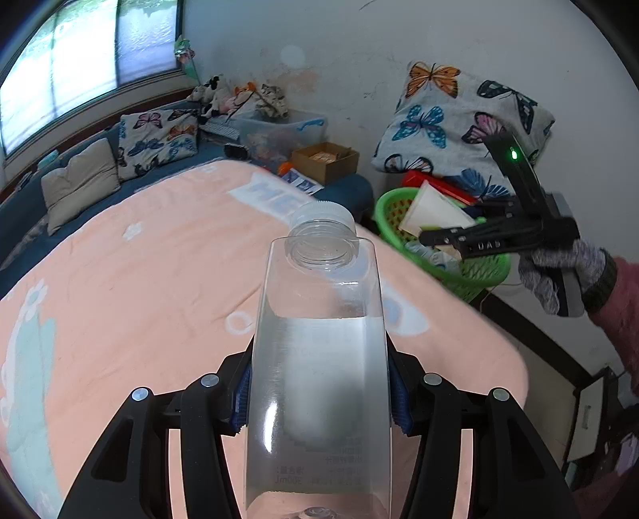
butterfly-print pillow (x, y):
(459, 120)
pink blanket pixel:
(140, 288)
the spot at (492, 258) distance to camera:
39.9 centimetres
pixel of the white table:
no white table in view
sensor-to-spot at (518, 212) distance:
16.5 centimetres
